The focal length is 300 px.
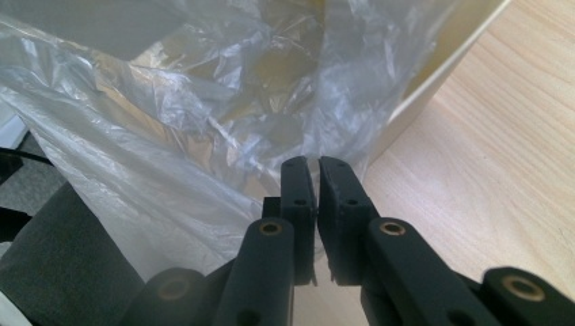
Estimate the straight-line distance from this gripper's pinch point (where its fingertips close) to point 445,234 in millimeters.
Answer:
170

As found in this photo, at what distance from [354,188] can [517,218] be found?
0.207 m

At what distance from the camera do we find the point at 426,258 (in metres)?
0.061

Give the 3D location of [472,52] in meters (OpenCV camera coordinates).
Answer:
(0.164, -0.097, 0.259)

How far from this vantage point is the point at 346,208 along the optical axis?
0.079 metres

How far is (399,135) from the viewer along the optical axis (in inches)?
9.70

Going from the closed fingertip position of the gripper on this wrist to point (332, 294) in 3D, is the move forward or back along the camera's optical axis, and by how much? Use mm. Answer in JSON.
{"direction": "forward", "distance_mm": 122}

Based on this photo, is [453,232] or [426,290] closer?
[426,290]

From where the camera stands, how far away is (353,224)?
7.9cm

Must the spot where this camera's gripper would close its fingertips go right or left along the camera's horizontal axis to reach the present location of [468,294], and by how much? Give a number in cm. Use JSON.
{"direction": "right", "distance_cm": 2.3}

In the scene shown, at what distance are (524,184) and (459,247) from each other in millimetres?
71

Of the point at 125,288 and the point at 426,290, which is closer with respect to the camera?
the point at 426,290

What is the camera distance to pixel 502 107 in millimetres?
243

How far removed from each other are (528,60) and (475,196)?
12.7 centimetres

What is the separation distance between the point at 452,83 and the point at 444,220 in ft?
0.389

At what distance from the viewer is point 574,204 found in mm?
217

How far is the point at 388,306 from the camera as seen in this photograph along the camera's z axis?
0.064 meters

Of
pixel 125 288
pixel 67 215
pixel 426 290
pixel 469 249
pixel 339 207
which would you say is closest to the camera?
pixel 426 290

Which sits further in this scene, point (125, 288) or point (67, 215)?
point (67, 215)

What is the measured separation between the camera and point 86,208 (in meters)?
0.360

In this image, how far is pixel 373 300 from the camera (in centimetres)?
6.9

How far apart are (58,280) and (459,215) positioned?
425mm

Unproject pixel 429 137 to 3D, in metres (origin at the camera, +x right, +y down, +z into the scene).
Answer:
(0.120, -0.021, 0.248)

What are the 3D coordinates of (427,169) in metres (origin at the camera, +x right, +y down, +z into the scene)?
(0.116, 0.005, 0.243)

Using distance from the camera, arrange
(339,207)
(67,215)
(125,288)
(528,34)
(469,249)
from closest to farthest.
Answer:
(339,207) → (469,249) → (528,34) → (125,288) → (67,215)

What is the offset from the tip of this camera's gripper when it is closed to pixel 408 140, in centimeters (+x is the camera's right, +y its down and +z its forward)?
(9.5, -2.5, 13.8)

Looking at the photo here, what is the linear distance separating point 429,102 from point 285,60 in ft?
0.425
